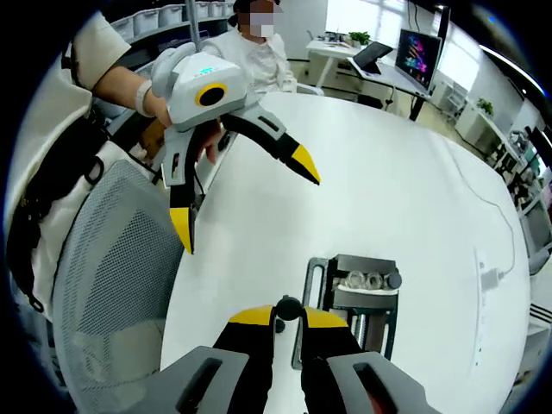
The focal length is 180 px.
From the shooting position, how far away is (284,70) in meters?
0.687

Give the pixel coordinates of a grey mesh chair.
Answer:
(112,258)

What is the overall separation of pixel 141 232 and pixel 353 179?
35.9 cm

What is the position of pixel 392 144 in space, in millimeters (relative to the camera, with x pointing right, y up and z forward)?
(265, 186, 368)

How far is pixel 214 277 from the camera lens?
22.7 cm

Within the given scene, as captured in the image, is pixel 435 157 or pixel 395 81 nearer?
pixel 435 157

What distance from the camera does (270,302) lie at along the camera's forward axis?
0.214 metres

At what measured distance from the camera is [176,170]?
15.4 cm

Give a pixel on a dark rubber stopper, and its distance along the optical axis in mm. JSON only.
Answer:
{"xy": [288, 306], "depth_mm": 118}

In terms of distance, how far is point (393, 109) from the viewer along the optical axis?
1.537 m

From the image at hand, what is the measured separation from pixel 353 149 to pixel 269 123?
0.237 metres

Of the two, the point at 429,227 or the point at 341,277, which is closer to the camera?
the point at 341,277

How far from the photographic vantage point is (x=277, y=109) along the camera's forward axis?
0.421m

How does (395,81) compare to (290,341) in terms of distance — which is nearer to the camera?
(290,341)

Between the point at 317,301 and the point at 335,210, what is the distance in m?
0.139

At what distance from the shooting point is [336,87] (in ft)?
7.328

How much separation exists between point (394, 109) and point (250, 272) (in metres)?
2.279

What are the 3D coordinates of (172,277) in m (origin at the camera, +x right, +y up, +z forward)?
(-0.192, -0.099, 0.262)

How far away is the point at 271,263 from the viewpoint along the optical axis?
0.237m
